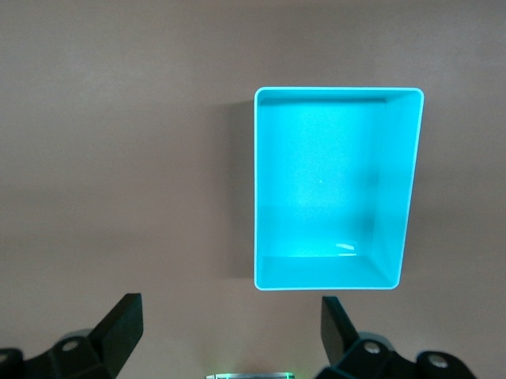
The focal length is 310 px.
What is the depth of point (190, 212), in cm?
52.0
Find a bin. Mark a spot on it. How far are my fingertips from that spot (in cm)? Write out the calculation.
Where the fingertips would meet: pixel (234, 301), depth ≈ 16.4 cm
Bin: pixel (403, 190), depth ≈ 44.2 cm
Ahead = object depth − fingertip depth = 44.2 − 16.4 = 27.8 cm
Right of the fingertips ≈ 22.6 cm
Down from the fingertips ≈ -6.0 cm
Total distance = √(ahead² + right² + down²) = √(27.8² + 22.6² + (-6.0)²) = 36.3 cm
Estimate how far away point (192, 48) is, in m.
0.458
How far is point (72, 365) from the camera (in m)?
0.096
